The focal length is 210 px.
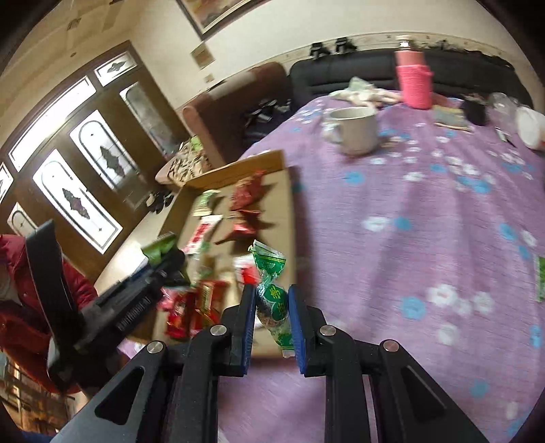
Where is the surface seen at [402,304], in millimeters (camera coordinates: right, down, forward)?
(114, 59, 145)

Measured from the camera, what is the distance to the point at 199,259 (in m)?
0.24

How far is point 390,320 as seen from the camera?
142mm

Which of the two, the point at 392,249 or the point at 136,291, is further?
the point at 392,249

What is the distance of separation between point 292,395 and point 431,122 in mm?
487

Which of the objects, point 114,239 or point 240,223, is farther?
point 114,239

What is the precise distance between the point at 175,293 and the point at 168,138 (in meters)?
3.29

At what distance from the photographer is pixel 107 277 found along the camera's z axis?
211.2 cm

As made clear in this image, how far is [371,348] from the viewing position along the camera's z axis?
0.07 m

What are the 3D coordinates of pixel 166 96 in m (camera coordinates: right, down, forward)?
(-1.616, -2.162, 2.454)

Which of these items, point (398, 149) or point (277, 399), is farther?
point (398, 149)

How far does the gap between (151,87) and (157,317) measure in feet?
11.42

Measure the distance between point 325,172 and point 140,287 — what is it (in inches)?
11.08

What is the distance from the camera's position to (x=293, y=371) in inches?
5.83

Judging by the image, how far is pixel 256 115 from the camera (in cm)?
127.0

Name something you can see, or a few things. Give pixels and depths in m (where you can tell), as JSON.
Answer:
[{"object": "pink bottle", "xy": [414, 81]}, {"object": "white mug", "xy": [356, 131], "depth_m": 0.258}, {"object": "purple flowered cloth", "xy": [426, 211], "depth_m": 0.184}, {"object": "small green wrapped candy", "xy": [270, 293], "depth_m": 0.115}]

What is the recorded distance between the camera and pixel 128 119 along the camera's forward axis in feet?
6.96

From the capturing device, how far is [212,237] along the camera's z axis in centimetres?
29.6
